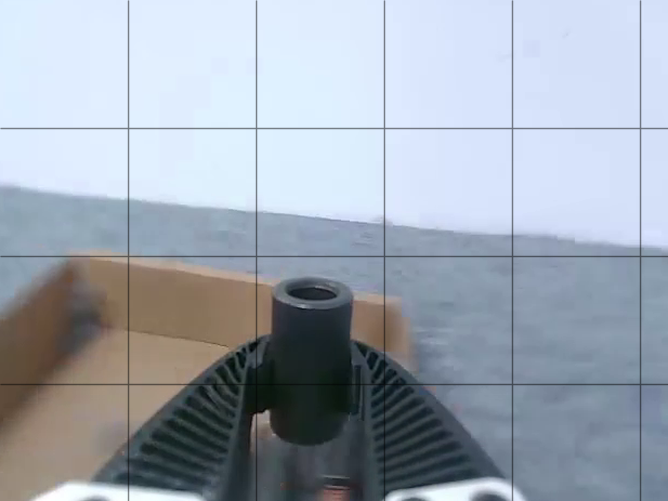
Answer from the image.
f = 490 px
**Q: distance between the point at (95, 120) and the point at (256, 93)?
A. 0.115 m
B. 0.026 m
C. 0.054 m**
A. 0.115 m

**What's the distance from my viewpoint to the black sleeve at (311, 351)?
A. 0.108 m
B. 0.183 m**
A. 0.108 m

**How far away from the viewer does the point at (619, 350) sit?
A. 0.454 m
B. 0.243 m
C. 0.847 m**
B. 0.243 m

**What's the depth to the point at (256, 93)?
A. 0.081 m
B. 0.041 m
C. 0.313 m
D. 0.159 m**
C. 0.313 m

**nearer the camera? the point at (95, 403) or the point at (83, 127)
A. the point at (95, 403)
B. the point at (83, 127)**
A. the point at (95, 403)

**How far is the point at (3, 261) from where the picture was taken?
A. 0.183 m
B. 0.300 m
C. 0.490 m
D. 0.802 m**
B. 0.300 m

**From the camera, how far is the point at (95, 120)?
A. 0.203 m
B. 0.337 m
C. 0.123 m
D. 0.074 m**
B. 0.337 m

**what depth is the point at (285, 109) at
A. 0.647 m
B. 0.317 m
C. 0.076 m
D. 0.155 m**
B. 0.317 m

